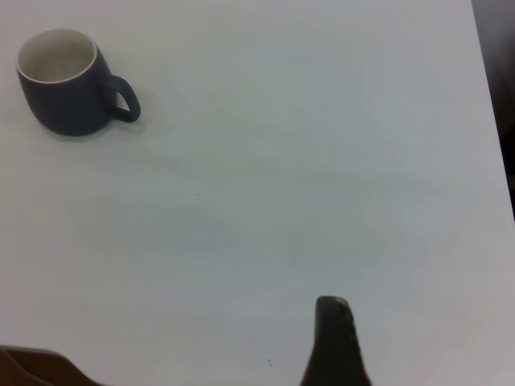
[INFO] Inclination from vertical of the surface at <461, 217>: 90°
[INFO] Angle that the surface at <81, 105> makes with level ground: 88°
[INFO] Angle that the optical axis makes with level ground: 61°
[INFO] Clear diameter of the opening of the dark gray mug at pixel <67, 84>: 3.0 inches
